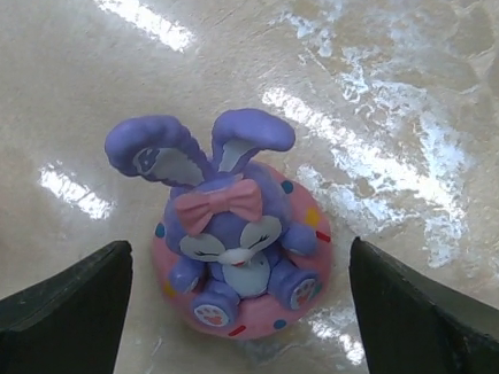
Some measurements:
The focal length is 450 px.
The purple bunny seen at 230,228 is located 1.3 in from the end effector's fingertips.
